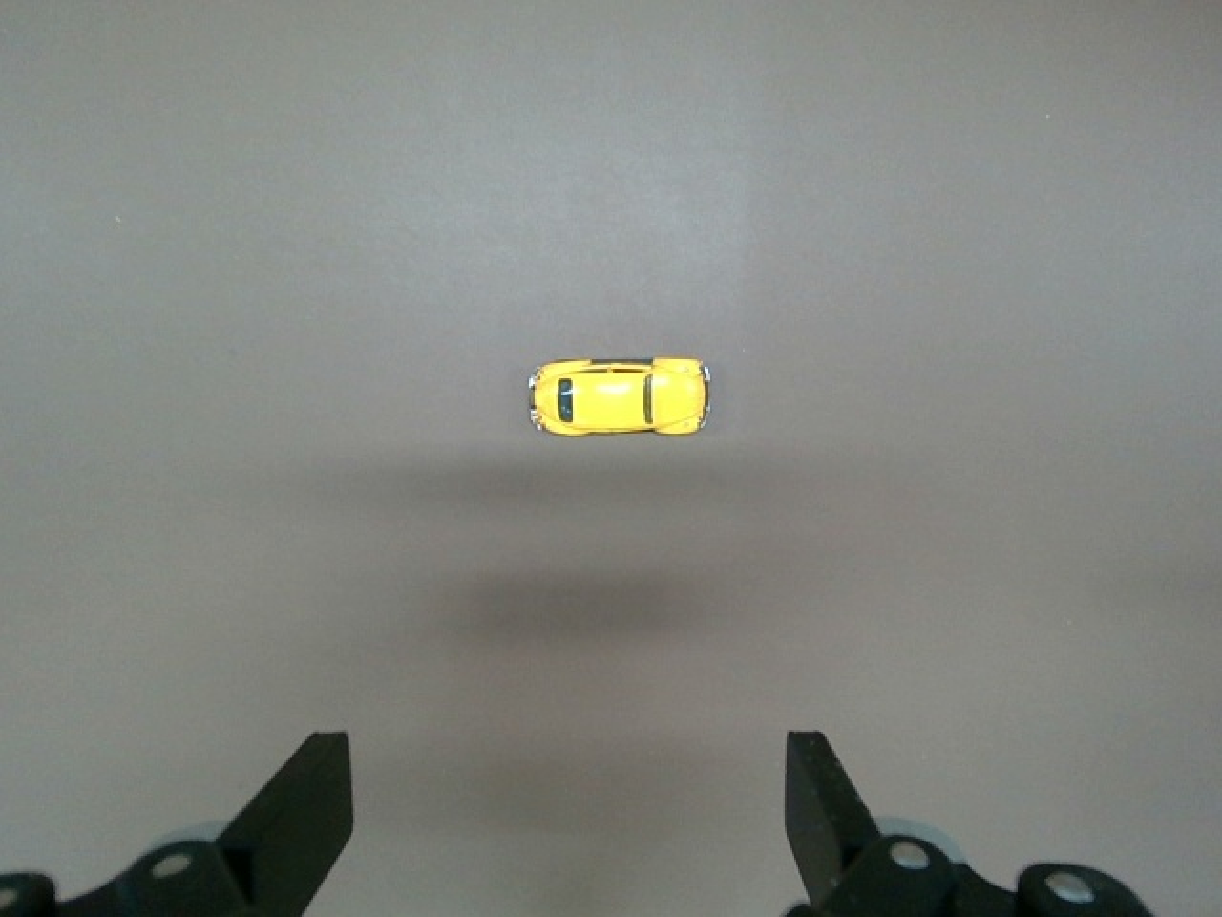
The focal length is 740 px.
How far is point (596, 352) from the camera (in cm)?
46.4
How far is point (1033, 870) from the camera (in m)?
0.101
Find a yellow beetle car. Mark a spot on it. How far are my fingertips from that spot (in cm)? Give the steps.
Where the fingertips would meet: pixel (570, 746), depth: about 16.4 cm
Yellow beetle car: pixel (619, 398), depth: about 43.4 cm
Forward = object depth - fingertip depth = 43.4 - 16.4 = 27.0 cm
Right of the fingertips: about 1.2 cm
Down from the fingertips: about -10.2 cm
Straight-line distance = sqrt(forward^2 + right^2 + down^2) = sqrt(27.0^2 + 1.2^2 + (-10.2)^2) = 28.9 cm
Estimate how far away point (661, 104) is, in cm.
44.0
